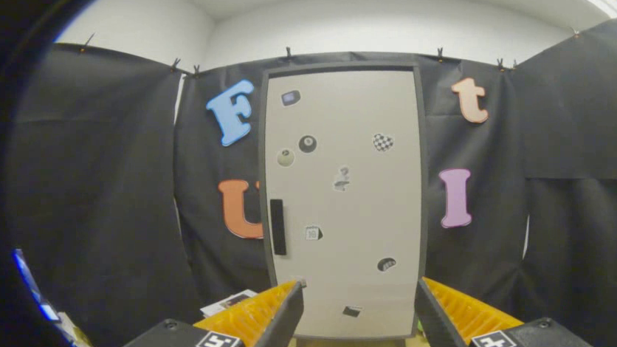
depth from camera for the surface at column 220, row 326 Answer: 84 mm
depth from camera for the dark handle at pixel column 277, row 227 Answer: 556 mm
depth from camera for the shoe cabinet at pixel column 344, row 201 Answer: 526 mm
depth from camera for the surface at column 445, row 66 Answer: 1020 mm
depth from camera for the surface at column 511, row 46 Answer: 917 mm
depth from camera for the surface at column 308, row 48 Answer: 1202 mm
